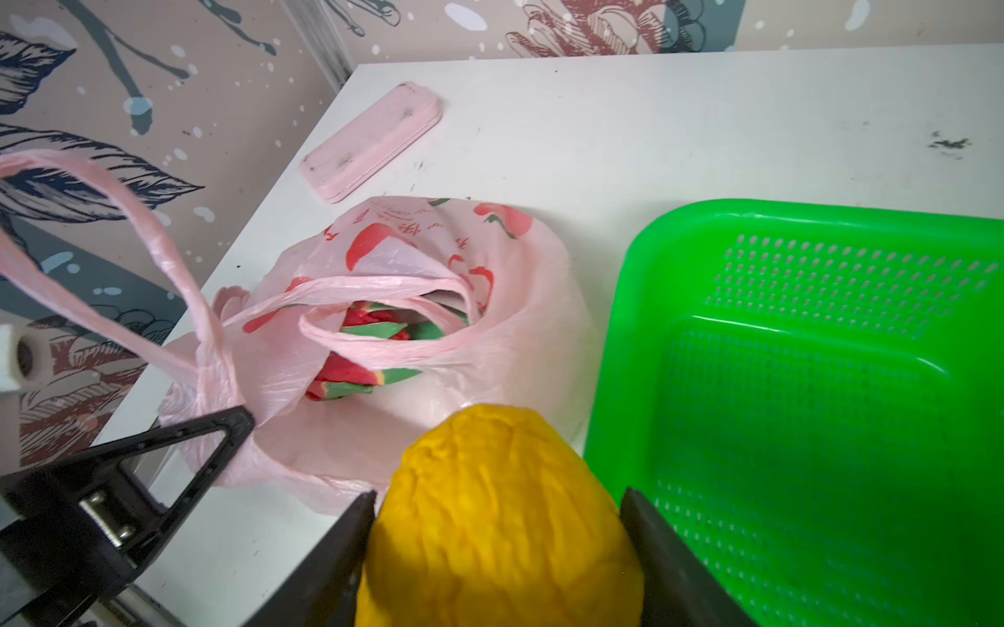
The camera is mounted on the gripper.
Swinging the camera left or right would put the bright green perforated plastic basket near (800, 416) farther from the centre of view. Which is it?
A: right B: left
B
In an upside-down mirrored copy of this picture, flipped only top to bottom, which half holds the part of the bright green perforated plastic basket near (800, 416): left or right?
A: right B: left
A
